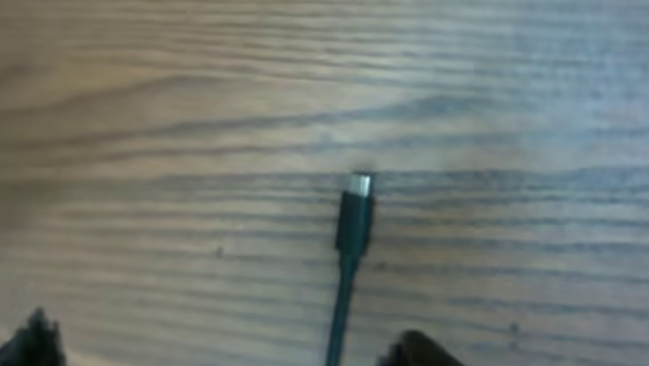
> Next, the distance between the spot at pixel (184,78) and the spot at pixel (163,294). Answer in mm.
It comes to 86 millimeters.
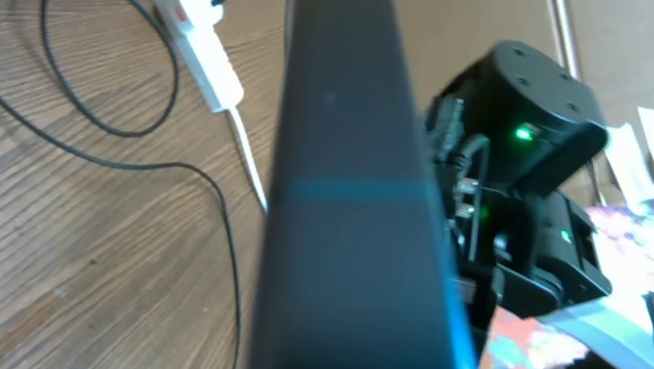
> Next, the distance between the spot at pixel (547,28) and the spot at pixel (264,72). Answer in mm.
It comes to 514 millimeters.
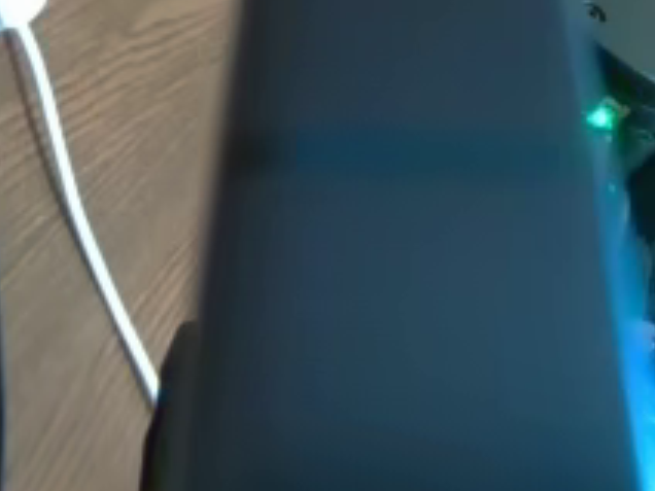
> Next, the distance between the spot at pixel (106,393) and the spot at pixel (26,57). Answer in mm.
It comes to 221 millimeters.
